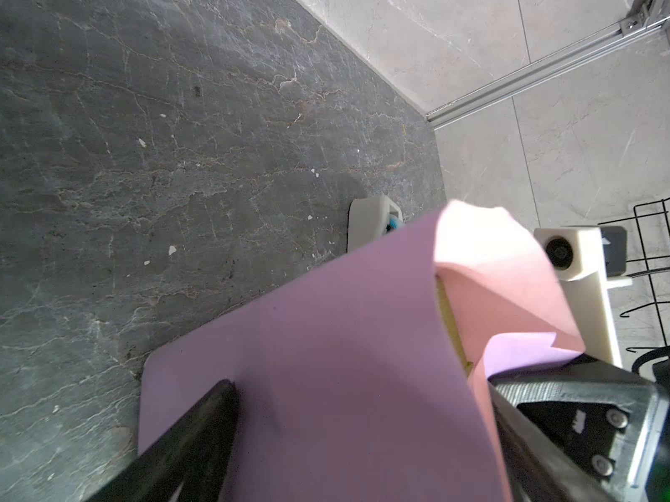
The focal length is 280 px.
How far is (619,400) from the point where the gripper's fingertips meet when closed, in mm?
126

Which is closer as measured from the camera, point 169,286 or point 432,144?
point 169,286

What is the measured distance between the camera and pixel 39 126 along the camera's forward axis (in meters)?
0.157

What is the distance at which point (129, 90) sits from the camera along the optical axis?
0.190m

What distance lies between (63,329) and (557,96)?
82.9 cm

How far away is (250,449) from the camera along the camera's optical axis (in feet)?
0.295

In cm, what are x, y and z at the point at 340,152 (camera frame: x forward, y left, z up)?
(36.2, -0.9, 12.1)

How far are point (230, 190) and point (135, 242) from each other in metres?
0.078

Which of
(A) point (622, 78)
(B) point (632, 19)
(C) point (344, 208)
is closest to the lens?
(C) point (344, 208)

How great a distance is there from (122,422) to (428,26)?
587mm

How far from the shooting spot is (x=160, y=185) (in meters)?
0.197

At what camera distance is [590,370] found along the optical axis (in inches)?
5.10

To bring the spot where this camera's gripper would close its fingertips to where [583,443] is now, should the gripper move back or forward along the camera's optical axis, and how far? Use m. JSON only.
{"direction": "forward", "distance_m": 0.035}

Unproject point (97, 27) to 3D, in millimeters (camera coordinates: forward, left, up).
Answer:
(182, 150, 133)

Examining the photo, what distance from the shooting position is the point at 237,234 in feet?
0.773

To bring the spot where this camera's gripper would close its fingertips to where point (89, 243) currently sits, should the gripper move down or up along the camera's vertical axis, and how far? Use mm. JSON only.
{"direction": "up", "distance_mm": 51}

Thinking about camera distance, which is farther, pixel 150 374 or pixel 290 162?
pixel 290 162

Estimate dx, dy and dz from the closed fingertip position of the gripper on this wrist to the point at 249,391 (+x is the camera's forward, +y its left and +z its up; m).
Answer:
(0.000, 0.033, 0.004)

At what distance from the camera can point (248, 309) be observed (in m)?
0.108

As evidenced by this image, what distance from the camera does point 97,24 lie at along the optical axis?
0.182m

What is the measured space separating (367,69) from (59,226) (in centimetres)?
45.0

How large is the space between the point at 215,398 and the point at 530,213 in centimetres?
72.7

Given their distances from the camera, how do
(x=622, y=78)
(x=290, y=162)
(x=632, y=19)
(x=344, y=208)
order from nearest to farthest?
(x=290, y=162) → (x=344, y=208) → (x=632, y=19) → (x=622, y=78)

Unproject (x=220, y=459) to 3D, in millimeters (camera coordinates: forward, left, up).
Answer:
(86, 33, -56)

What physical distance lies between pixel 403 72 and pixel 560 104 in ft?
1.170

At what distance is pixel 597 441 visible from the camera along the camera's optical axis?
0.418ft

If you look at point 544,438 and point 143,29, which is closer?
point 544,438
